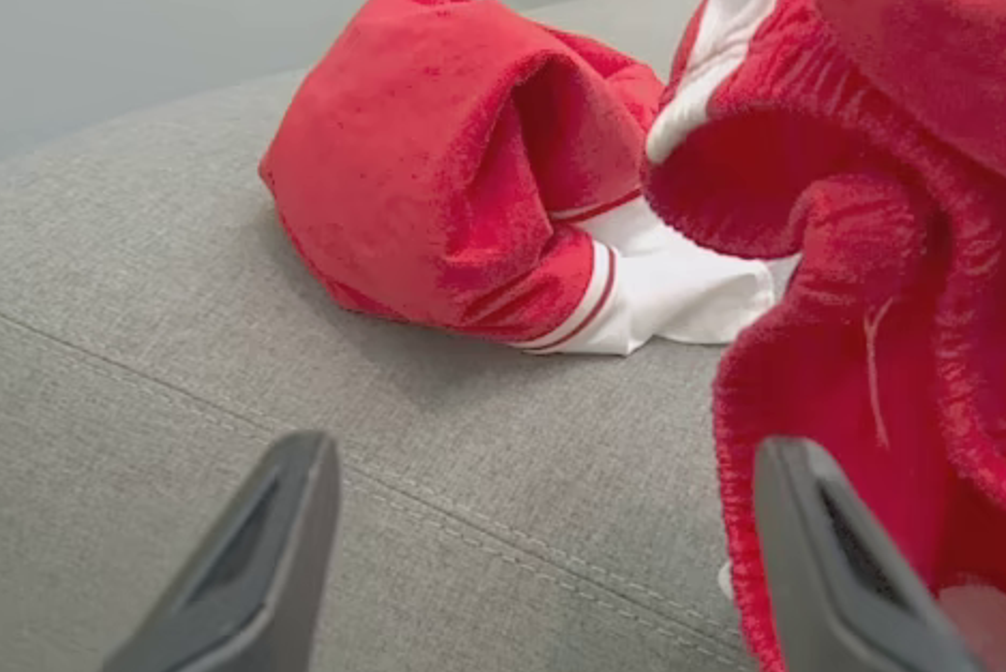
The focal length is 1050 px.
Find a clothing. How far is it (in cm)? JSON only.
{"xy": [453, 164], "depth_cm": 30.1}
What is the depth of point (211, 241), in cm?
39.2
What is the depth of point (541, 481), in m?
0.33
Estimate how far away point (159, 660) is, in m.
0.08
